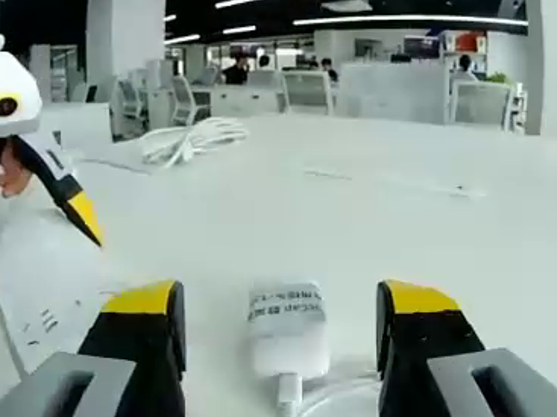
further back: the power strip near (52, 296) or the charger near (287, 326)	power strip
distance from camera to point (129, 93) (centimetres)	391
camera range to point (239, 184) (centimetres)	41
